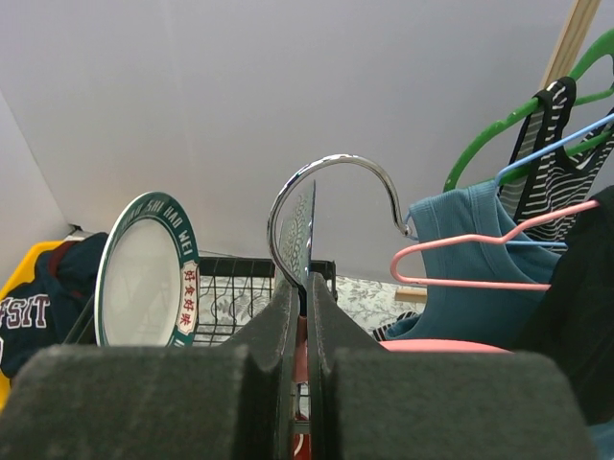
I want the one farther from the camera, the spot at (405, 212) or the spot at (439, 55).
The spot at (405, 212) is deeper.

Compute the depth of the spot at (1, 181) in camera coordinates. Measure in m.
It's about 0.765 m away.

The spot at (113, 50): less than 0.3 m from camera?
No

